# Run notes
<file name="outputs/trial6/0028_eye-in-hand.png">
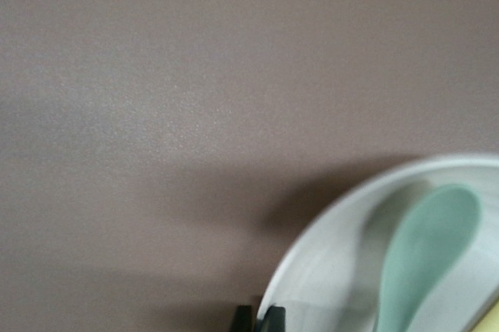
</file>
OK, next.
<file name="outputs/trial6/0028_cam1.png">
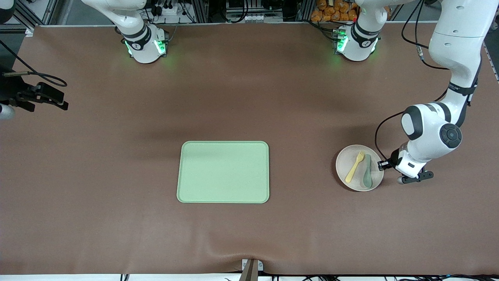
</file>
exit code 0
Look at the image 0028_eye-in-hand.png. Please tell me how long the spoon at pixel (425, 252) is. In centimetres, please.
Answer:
about 8.1 cm
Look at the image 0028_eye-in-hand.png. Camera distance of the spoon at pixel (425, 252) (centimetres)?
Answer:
about 16.5 cm
